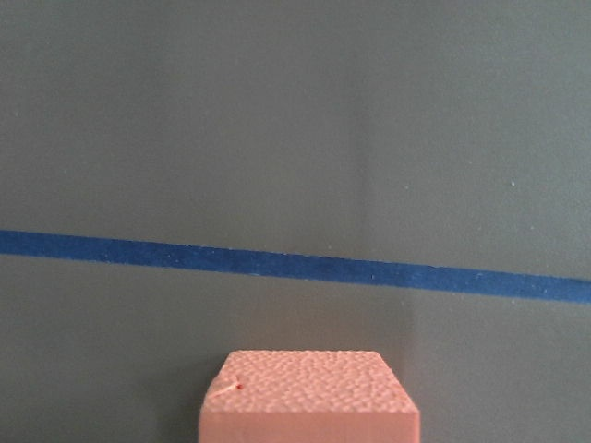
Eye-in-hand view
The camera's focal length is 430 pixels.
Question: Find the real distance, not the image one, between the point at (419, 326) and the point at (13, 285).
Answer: about 6.4 inches

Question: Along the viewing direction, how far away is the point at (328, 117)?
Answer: about 6.8 inches

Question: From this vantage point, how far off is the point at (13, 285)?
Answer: about 6.7 inches

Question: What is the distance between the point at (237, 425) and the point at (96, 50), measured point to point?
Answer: about 6.0 inches

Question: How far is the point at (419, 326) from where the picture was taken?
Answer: about 6.7 inches

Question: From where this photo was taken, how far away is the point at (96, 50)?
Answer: about 6.9 inches

